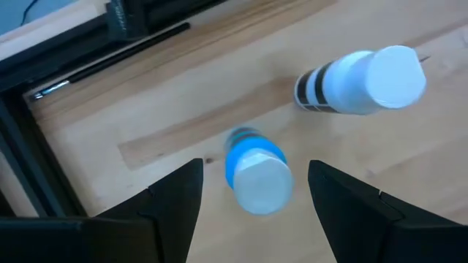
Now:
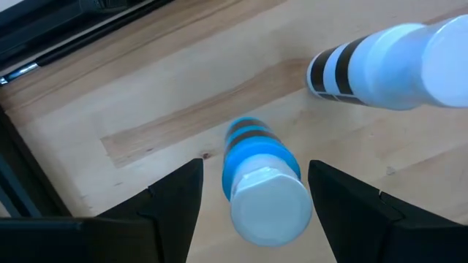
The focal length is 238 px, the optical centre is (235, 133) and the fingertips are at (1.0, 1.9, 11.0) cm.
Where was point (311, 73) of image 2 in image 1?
[298, 88]
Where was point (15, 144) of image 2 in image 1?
[44, 149]
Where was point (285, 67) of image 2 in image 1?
[276, 84]
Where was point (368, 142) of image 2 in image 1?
[349, 147]
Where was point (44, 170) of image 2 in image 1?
[66, 174]
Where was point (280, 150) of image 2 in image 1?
[272, 147]
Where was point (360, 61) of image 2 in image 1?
[330, 78]
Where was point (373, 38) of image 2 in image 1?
[339, 61]
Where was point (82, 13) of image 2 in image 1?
[110, 42]
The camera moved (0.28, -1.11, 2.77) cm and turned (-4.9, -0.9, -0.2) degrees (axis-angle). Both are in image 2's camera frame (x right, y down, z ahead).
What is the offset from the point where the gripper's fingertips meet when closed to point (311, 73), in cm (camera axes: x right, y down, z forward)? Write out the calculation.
In image 1: (298, 88)
Lens distortion: small
Without the rotation = (298, 88) rotated by (4.9, 0.9, 0.2) degrees = (304, 67)
Shift in x = 304 - 311 = -7 px, too small to triangulate
Estimated depth ~ 15.3 cm
Right of the camera = (x - centre x) * depth / focal length = (311 - 235) * 15.3 / 238 = 4.9 cm
Down from the camera = (y - centre y) * depth / focal length = (73 - 133) * 15.3 / 238 = -3.9 cm
From the fingertips = (right, down, depth) - fingertips = (4.9, -3.9, 15.3) - (1.0, 1.9, 11.0) = (3.9, -5.8, 4.3) cm
Between the fingers? no
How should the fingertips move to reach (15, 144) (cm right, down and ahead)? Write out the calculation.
In image 1: (44, 149)
Lens distortion: small
Without the rotation = (44, 149) rotated by (4.9, 0.9, 0.2) degrees = (50, 128)
Shift in x = 50 - 15 = 35 px
Pixels from centre = 50 - 235 = -185 px
Depth = (focal length * move right - pixels from centre * move ahead) / shift = (238 * 0.28 - (-185) * 2.77) / 35 = (66.64 - (-512.45)) / 35 = 579.09 / 35 = 16.5 cm
Right of the camera ~ -15.5 cm
Down from the camera ~ 0.8 cm
From the fingertips = (right, down, depth) - fingertips = (-15.5, 0.8, 16.5) - (1.0, 1.9, 11.0) = (-16.5, -1.1, 5.5) cm
Between the fingers? no
